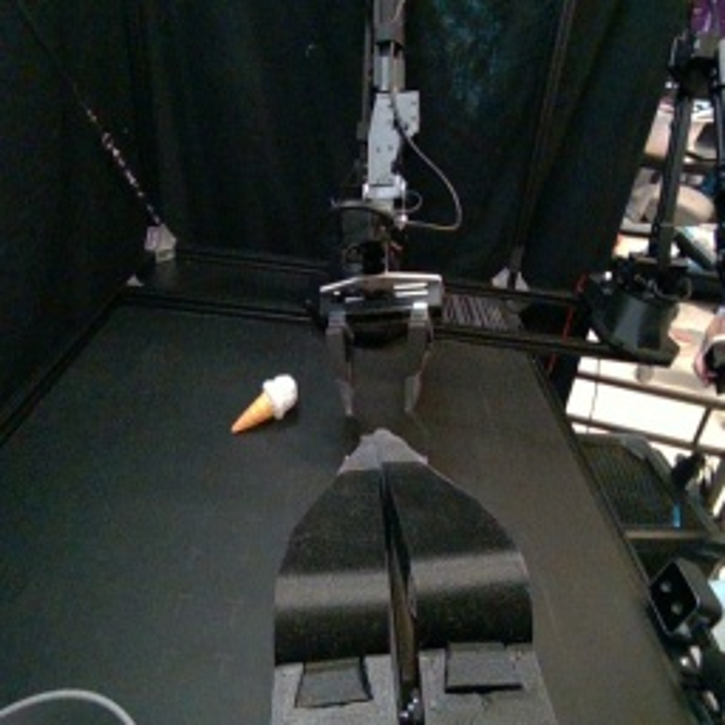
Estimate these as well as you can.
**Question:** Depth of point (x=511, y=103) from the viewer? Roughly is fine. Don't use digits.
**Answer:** ninety-three centimetres

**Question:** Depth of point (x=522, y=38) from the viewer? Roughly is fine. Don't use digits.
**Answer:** eighty-nine centimetres

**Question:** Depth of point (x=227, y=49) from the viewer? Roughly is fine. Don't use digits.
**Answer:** ninety-three centimetres

